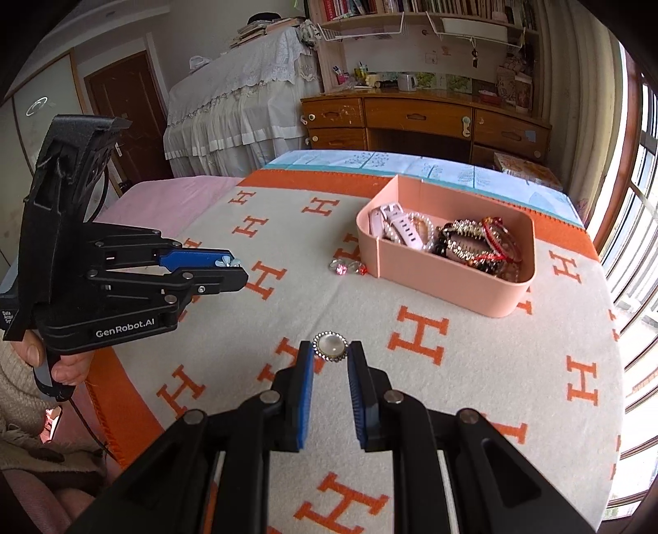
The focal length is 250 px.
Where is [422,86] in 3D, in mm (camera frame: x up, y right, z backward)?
(1167, 550, -1081)

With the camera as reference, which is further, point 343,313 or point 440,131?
point 440,131

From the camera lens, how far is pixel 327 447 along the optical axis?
14.7 cm

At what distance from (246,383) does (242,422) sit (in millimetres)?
138

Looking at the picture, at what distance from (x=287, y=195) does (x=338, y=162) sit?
0.147m

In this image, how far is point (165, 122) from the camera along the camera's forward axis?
7.244ft

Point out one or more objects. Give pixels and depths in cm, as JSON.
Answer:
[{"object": "round pearl brooch", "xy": [330, 346], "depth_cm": 12.8}]

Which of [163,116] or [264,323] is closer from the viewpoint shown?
[264,323]

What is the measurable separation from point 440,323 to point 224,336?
0.654 ft

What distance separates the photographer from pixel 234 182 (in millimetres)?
817

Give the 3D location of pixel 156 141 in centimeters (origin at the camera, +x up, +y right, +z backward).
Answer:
(179.2, -218.4, -223.4)

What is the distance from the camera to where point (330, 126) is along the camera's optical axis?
1089 millimetres

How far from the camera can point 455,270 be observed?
181 millimetres

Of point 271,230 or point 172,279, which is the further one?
point 271,230

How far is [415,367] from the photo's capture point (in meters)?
0.177

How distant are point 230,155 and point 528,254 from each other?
5.490 ft

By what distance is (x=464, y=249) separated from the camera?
23.1cm

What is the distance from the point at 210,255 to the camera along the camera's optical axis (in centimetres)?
17.5
